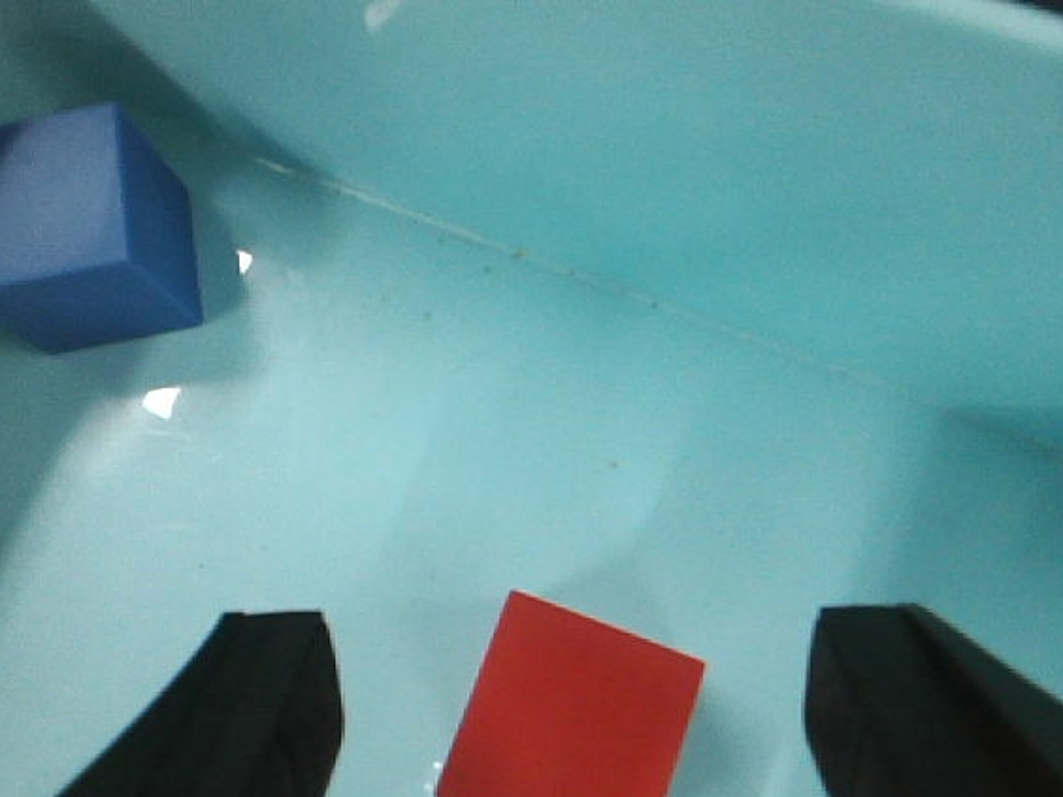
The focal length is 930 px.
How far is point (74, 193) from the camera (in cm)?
19.1
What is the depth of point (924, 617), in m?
0.103
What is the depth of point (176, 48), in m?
0.194
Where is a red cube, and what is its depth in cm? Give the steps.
Location: (566, 745)
Edges: (472, 695), (672, 770)
Size in the image = sqrt((672 - 472)**2 + (770 - 695)**2) = 214 px
Actual size ~ 3.7 cm
Distance from the camera = focal length * actual size / size in the image = 930 * 3.7 / 214 = 16.1 cm
